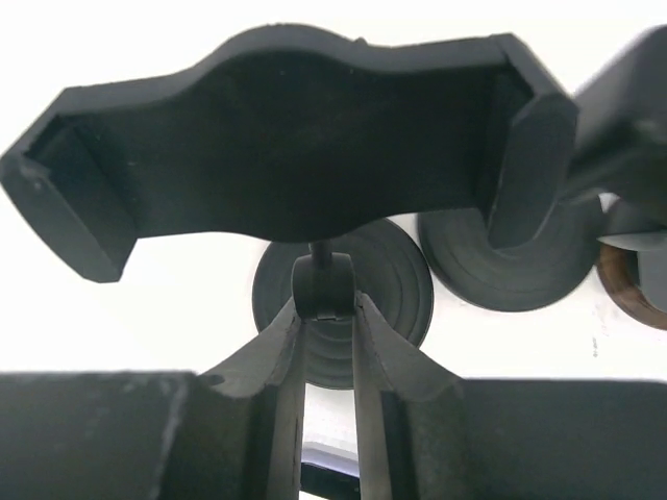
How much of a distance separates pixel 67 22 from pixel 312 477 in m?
0.361

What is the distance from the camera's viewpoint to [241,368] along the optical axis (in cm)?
8.2

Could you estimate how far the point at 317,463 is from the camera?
24.5 cm

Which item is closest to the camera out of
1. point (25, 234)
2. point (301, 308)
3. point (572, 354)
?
point (301, 308)

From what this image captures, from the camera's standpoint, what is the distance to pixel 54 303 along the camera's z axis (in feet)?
0.891

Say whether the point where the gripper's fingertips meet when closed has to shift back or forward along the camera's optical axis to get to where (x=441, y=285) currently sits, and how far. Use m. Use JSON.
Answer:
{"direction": "forward", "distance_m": 0.110}

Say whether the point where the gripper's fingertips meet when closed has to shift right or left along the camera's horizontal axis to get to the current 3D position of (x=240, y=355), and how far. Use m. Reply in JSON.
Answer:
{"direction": "left", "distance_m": 0.020}

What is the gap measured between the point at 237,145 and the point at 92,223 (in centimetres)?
2.9

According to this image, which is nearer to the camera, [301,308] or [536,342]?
[301,308]

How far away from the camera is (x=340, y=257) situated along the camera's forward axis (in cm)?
12.1

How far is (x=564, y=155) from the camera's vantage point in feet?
0.201

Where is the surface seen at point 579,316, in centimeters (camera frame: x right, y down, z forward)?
(15.3, 3.8, 25.2)

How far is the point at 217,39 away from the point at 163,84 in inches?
10.43

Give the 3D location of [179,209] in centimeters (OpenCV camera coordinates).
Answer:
(-3.0, -0.9, 7.9)

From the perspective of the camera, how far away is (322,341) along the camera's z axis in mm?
243

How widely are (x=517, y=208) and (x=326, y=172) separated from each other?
3.4 centimetres

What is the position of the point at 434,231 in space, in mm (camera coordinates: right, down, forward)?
(62, -15, 253)

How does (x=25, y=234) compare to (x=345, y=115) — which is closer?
(x=345, y=115)

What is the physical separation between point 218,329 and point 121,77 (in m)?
0.194

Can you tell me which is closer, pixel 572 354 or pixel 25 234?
pixel 572 354

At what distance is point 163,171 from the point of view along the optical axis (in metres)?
0.072

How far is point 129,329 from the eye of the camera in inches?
10.49

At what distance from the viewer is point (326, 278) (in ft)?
0.392

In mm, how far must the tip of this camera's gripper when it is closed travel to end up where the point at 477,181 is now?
87

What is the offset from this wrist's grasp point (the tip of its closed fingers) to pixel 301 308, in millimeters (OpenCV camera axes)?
(-9, -2, -27)

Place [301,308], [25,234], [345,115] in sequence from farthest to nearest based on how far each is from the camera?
[25,234] → [301,308] → [345,115]

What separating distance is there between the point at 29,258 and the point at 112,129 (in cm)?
27.4
